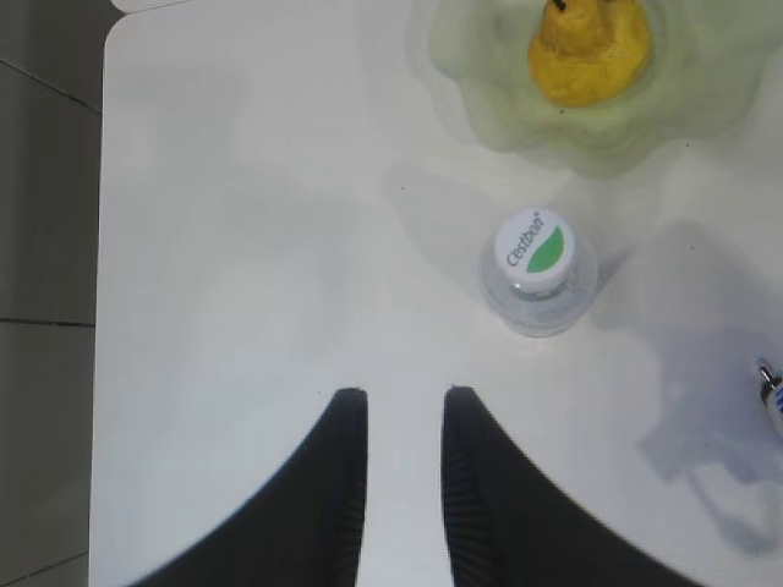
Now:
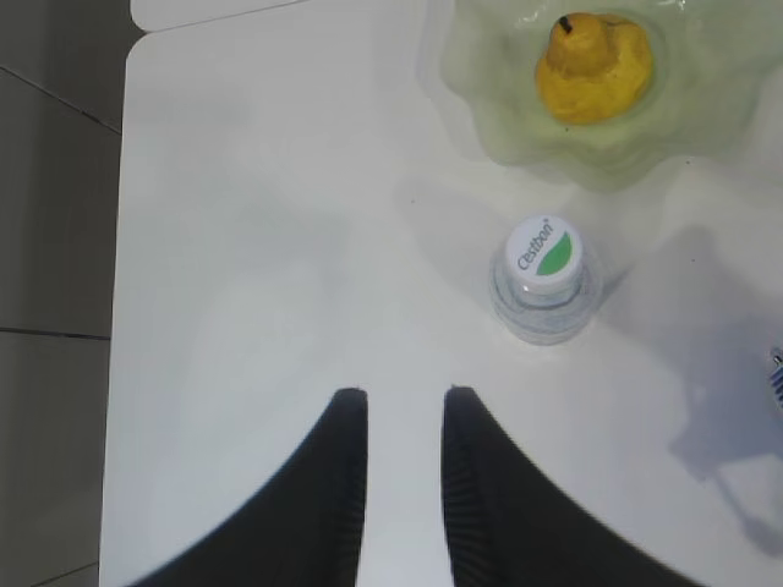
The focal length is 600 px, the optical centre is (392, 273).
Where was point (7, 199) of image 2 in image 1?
out of view
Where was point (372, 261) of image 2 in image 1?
[361, 250]
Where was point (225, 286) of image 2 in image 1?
[211, 278]
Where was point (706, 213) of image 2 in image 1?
[705, 199]
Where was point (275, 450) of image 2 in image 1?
[264, 445]
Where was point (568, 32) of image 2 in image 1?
[561, 10]
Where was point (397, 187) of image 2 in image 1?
[386, 174]
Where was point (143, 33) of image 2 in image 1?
[122, 14]
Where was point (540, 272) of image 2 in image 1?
[530, 268]
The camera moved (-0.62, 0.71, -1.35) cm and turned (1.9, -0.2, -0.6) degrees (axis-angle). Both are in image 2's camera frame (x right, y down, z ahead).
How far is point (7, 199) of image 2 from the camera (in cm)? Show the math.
Same point in image 1: out of view, so can't triangulate
Depth by eye ≈ 93.8 cm
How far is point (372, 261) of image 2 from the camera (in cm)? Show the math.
Same point in image 1: (361, 250)
Lens distortion: small
Corrected for the turn = (361, 250) rotated by (-1.9, 0.2, 0.6) degrees = (363, 270)
Parallax in x = 363 − 372 = -9 px, too small to triangulate
Depth by eye ≈ 46.2 cm
